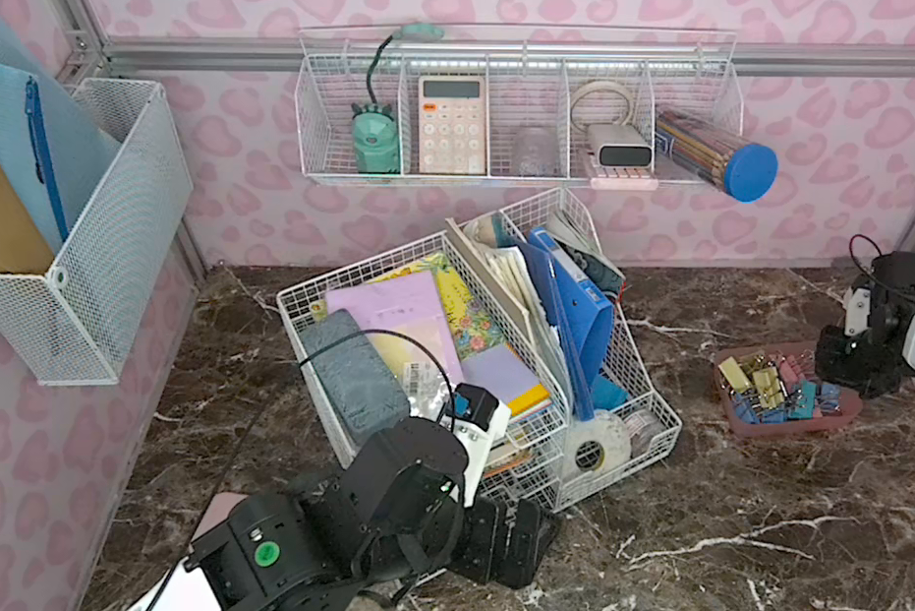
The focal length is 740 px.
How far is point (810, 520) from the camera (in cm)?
94.4
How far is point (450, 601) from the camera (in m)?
0.88
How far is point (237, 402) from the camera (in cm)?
106.6
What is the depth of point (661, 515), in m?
0.95
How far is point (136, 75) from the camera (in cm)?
98.5
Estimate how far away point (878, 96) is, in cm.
104.0
